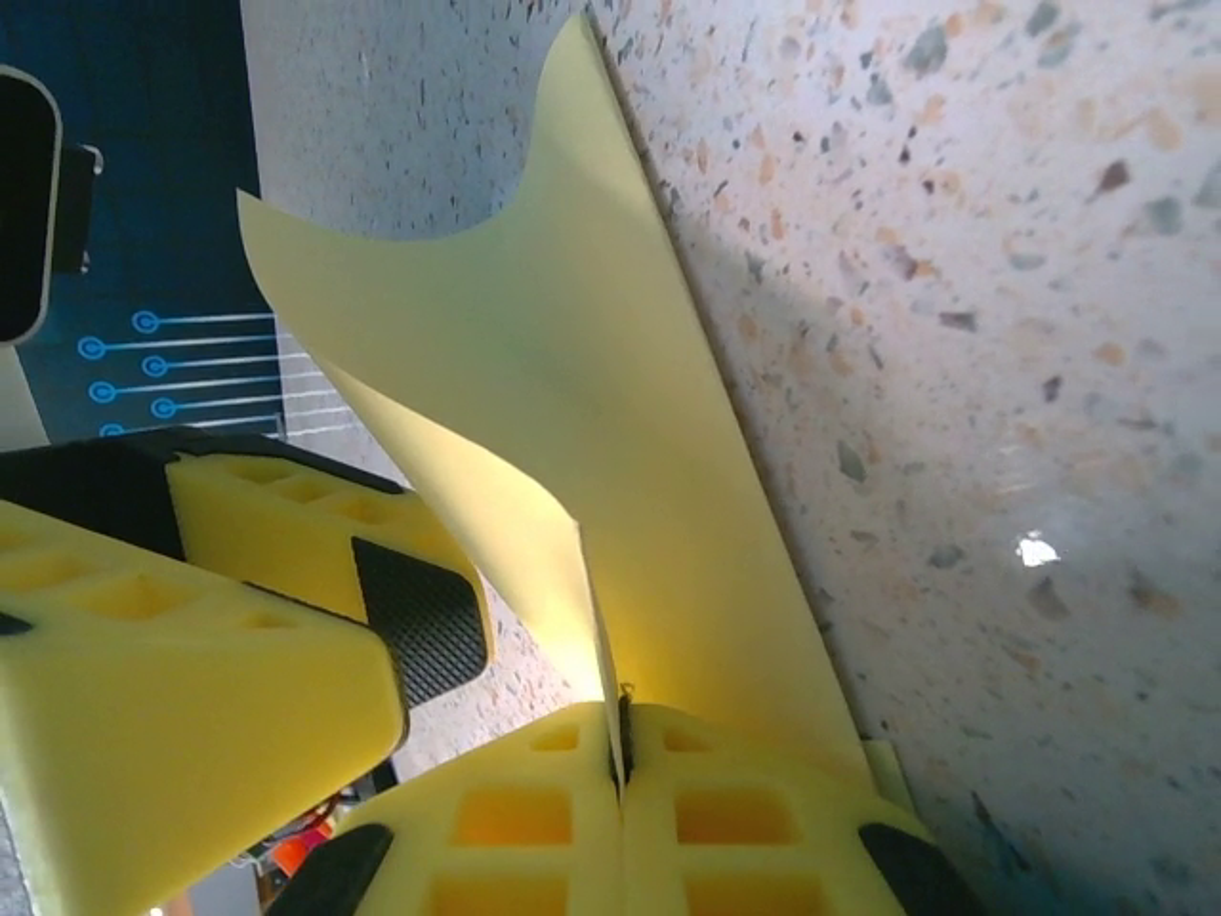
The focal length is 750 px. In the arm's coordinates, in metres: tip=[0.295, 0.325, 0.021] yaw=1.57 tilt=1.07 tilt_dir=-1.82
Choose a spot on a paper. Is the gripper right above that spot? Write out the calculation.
Paper: at (523, 357)
Spot straight below the gripper: (715, 711)
Gap right in the image ≈ -0.033 m
Gap up in the image ≈ 0.045 m
Image right, in the arm's axes = (cos(yaw), sin(yaw)) = (cos(1.57), sin(1.57)) = (0.001, 1.000)
Image up, in the arm's axes = (-sin(yaw), cos(yaw)) = (-1.000, 0.001)
Move = gap right × image right + gap up × image up = -0.033 × (0.001, 1.000) + 0.045 × (-1.000, 0.001) = (-0.045, -0.033) m
Goal = tip + move = (0.295, 0.325) + (-0.045, -0.033) = (0.250, 0.292) m
Distance to move = √((-0.045)² + (-0.033)²) = 0.056 m
Lined up (within 0.02 m)? 0.056 ≥ 0.02, so no
